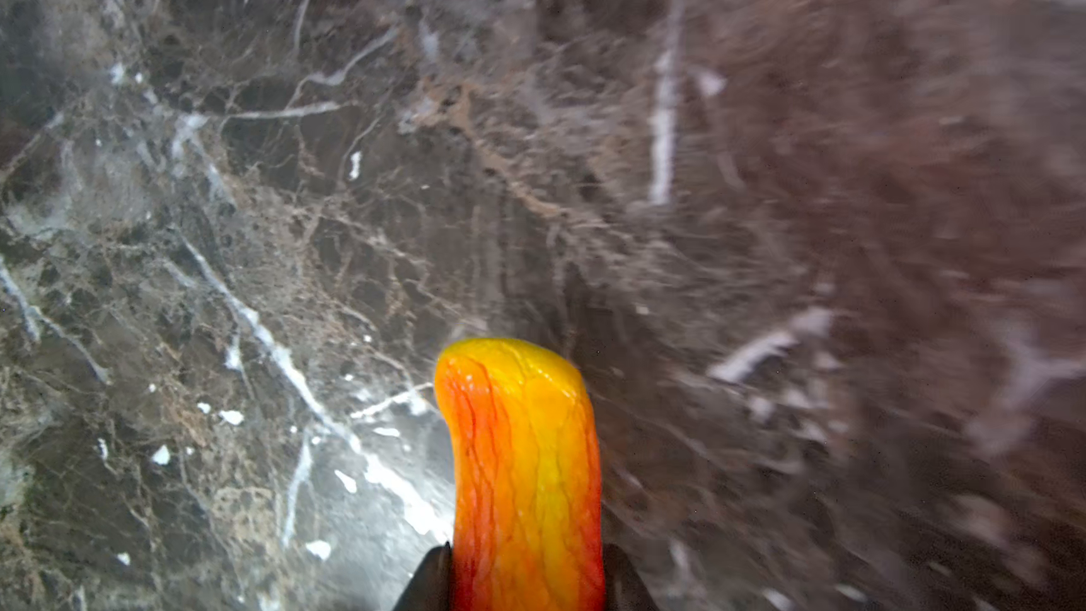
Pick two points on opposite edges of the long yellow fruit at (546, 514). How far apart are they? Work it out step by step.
True span ≈ 2.9 cm
Edge pixels: (456, 518), (599, 512)
Span in pixels = √((599 - 456)² + (518 - 512)²) = 143 px
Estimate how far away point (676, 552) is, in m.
0.125
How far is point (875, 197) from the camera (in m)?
0.127
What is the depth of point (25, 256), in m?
0.167
